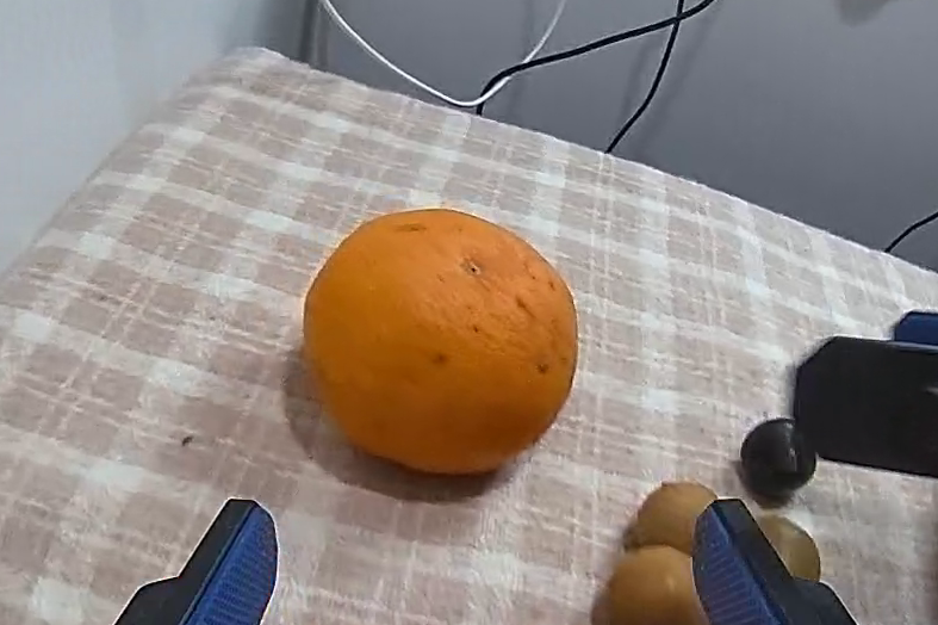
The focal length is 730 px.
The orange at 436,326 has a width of 7.0 cm.
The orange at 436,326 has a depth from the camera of 16.7 cm.
